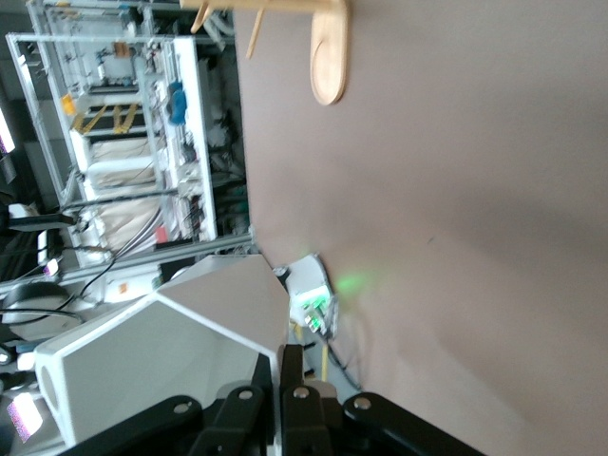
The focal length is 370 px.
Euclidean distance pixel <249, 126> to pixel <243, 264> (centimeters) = 138
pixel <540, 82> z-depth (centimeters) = 40
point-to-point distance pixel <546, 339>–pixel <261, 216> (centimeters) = 125
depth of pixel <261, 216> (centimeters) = 159
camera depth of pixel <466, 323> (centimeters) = 57
